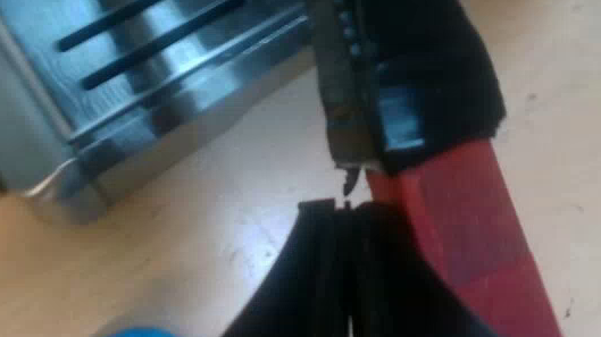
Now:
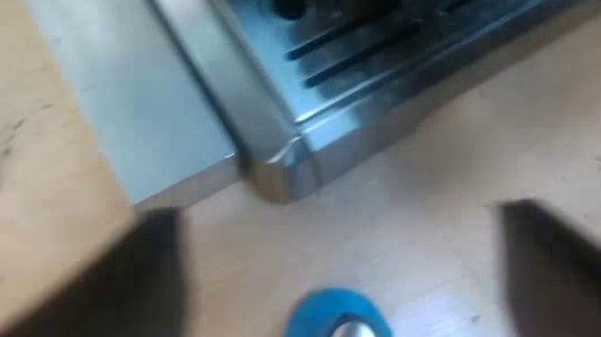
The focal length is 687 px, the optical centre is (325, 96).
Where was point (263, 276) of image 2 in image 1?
[36, 317]
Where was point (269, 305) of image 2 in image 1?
out of view
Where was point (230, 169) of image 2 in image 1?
out of view
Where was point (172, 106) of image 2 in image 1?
out of view
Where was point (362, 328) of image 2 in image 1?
out of view
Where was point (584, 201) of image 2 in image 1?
hidden
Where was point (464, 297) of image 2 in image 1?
hidden
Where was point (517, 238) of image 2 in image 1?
on the gripper
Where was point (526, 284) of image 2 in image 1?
on the gripper
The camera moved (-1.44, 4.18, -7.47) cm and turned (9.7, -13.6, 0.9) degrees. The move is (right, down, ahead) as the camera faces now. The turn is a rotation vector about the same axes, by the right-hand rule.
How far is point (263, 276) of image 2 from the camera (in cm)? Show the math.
Match in image 1: (36, 317)
Lens distortion: small
With the camera's turn undone = (36, 317) rotated by (-9.7, 13.6, -0.9) degrees = (205, 437)
Shift in y = 437 - 276 = 161 px
Pixels from centre = 437 - 96 = 341 px
Depth = (focal length * move down - pixels from centre * move ahead) / shift = (687 * 4.18 - 341 * (-7.47)) / 161 = (2871.66 - (-2547.27)) / 161 = 5418.93 / 161 = 33.7 cm
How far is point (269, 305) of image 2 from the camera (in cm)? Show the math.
Match in image 1: out of view, so can't triangulate
Depth by eye ~ 33.3 cm
